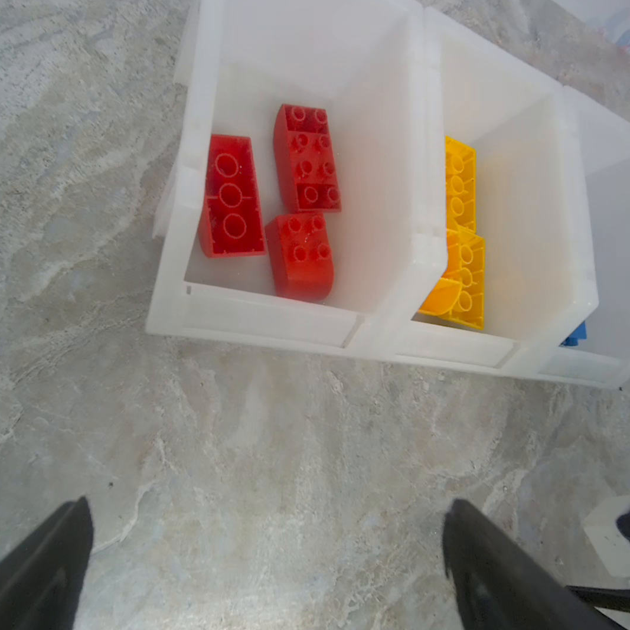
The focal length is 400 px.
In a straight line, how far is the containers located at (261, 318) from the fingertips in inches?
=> roughly 4 inches
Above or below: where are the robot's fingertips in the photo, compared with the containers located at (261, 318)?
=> below
